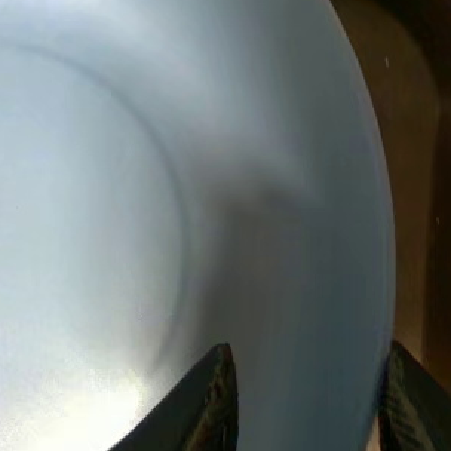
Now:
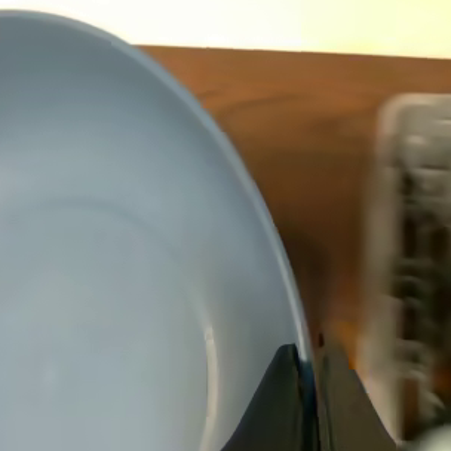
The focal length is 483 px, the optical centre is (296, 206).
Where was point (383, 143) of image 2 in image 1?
out of view
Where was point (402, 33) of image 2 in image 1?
out of view
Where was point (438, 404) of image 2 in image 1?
out of view
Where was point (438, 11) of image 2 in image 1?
out of view
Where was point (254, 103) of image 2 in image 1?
out of view
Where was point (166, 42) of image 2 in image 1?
out of view
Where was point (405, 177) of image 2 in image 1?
out of view
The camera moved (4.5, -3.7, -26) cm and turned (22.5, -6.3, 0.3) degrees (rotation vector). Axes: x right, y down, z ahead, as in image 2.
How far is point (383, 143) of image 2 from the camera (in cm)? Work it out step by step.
Match in image 1: out of view, so can't triangulate
Depth ≈ 35.4 cm
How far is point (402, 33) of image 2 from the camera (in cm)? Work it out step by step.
Match in image 1: out of view, so can't triangulate
Depth ≈ 50.2 cm
